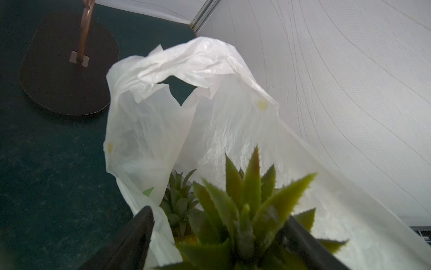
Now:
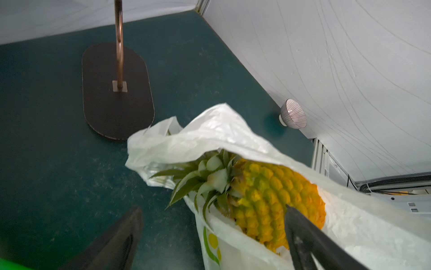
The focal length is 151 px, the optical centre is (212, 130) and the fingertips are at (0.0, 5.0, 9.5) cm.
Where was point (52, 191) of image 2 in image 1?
out of view
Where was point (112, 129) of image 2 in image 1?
[53, 99]
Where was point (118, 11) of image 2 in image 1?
out of view
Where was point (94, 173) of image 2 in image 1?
[4, 142]
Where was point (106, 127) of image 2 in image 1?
[45, 94]
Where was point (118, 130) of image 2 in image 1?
[61, 101]
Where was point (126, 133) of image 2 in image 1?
[71, 107]
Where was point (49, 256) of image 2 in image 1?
out of view
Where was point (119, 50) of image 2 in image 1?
[85, 17]
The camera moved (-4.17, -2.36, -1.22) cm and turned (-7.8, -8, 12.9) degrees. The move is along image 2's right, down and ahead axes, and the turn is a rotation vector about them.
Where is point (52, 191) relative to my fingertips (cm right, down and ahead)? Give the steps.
Match in image 1: out of view, so can't triangulate
Depth by eye ≈ 22.1 cm
Right of the camera ≈ -23.5 cm
Down from the camera ≈ 8.4 cm
Offset = (right, down, depth) − fingertips = (-23.5, 8.4, 22.1) − (0.0, 5.0, 9.5) = (-23.5, 3.4, 12.6) cm
Would the fingertips close on that exact spot? no
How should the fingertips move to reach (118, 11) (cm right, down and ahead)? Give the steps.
Match in image 1: out of view, so can't triangulate
Depth by eye ≈ 19.4 cm
Right of the camera ≈ -12.2 cm
Down from the camera ≈ -14.3 cm
Offset = (right, down, depth) − fingertips = (-12.2, -14.3, 19.4) − (0.0, 5.0, 9.5) = (-12.2, -19.3, 9.9) cm
Would the fingertips close on that exact spot? no
